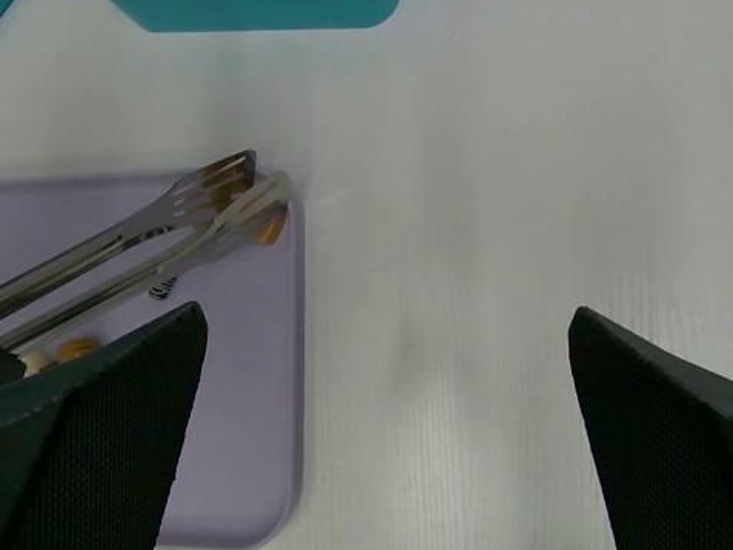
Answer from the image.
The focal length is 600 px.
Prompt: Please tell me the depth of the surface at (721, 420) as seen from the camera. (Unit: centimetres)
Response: 8.0 centimetres

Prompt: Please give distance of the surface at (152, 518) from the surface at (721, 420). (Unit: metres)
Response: 0.105 metres

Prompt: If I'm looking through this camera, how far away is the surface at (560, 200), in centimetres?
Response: 33.1 centimetres

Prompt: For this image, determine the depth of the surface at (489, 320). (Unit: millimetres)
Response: 334 millimetres

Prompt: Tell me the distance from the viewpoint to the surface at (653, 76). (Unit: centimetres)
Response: 32.6 centimetres

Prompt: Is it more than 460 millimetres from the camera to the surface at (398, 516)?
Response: No

